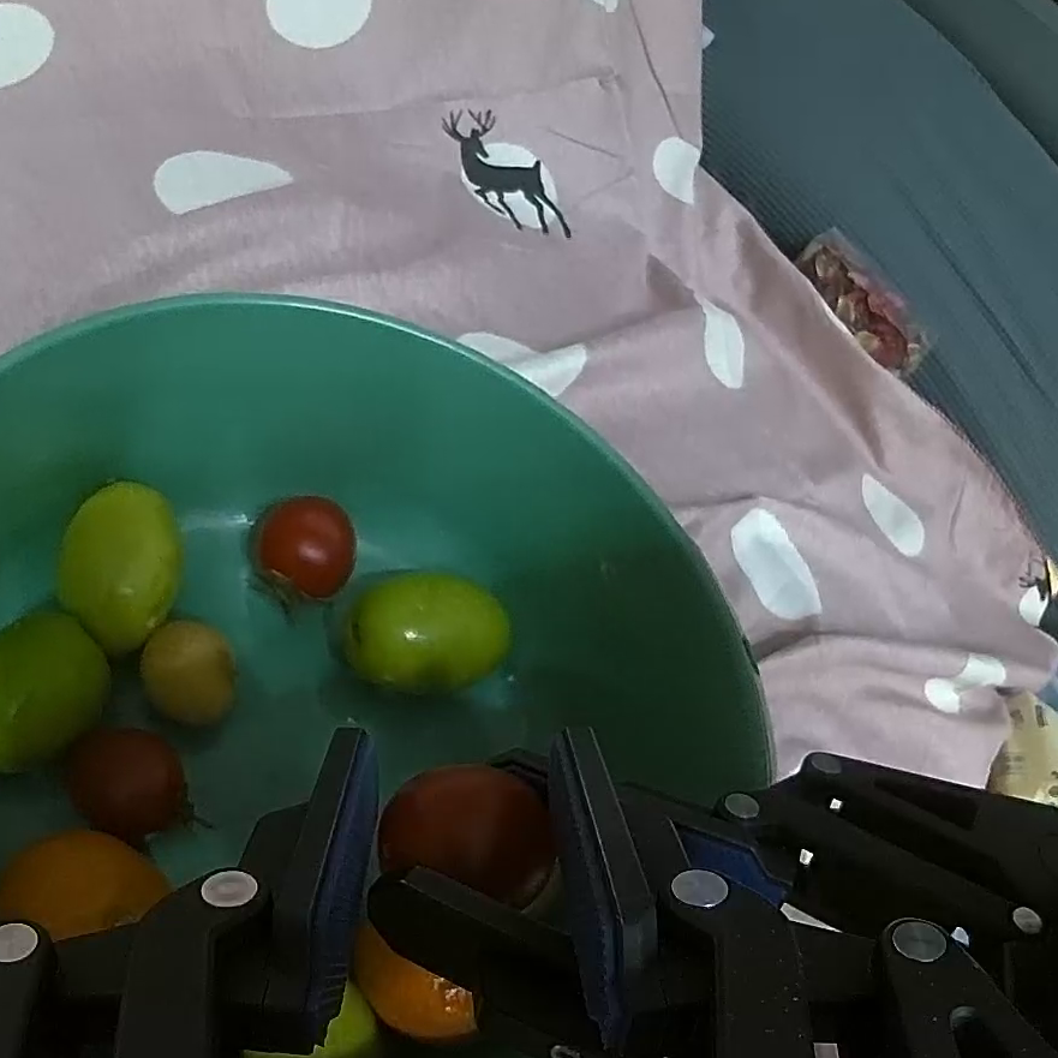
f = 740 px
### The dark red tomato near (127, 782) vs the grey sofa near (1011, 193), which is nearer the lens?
The dark red tomato is closest.

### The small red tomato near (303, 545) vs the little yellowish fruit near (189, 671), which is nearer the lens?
The little yellowish fruit is closest.

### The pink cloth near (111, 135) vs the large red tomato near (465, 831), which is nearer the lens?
The large red tomato is closest.

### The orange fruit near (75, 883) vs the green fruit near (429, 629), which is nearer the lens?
The orange fruit is closest.

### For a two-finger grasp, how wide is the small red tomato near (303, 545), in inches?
Around 1.2 in, I'd say.

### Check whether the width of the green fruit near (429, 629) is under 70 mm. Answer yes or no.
Yes.

